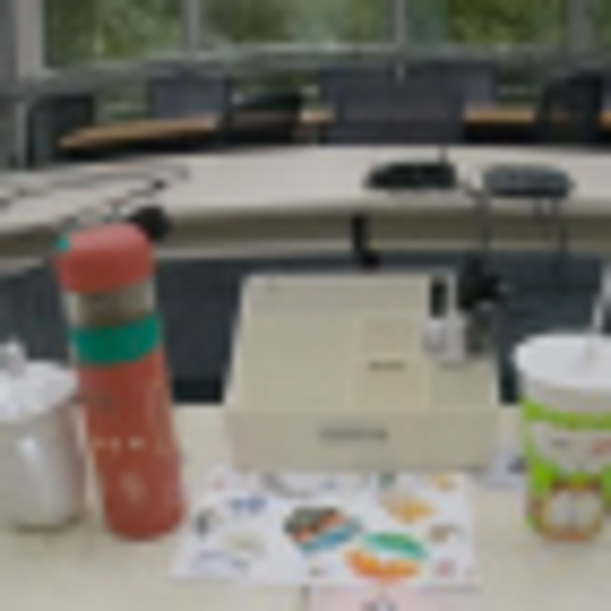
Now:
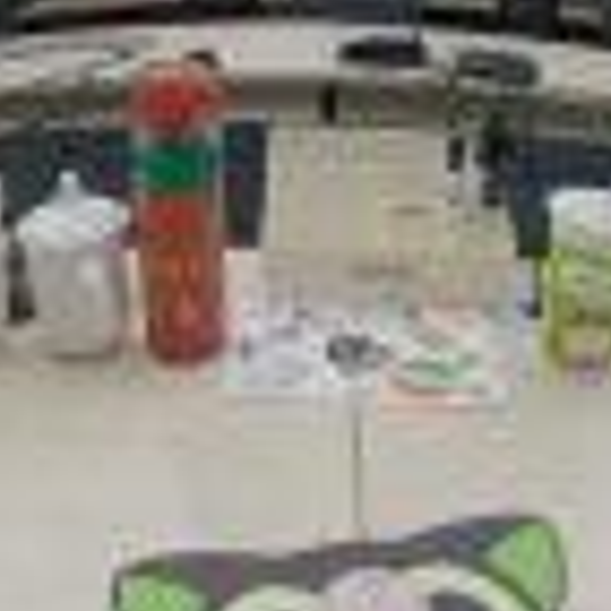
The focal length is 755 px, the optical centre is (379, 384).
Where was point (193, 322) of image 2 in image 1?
[143, 498]
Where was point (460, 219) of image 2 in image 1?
[441, 370]
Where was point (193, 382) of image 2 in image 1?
[144, 560]
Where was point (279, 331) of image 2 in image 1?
[243, 502]
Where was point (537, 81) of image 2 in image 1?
[571, 195]
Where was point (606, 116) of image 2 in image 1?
out of view
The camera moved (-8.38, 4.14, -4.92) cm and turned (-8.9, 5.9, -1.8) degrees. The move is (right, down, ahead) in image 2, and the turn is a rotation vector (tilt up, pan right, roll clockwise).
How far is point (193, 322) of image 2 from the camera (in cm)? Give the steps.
Match in image 1: (143, 498)
Lens distortion: too large to triangulate
Estimated depth ≈ 54.8 cm
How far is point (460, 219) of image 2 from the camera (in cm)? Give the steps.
Match in image 1: (441, 370)
Lens distortion: small
With the camera's turn undone = (441, 370) rotated by (8.9, -5.9, 1.8) degrees = (366, 252)
Disparity in x = 366 - 460 = -94 px
Pixels from centre = 366 - 379 = -13 px
Depth = (focal length × move right - pixels from centre × move ahead) / disparity = (755 × (-8.38) - (-13) × (-4.92)) / (-94) = (-6326.9 - 63.96) / (-94) = -6390.86 / (-94) = 68.0 cm
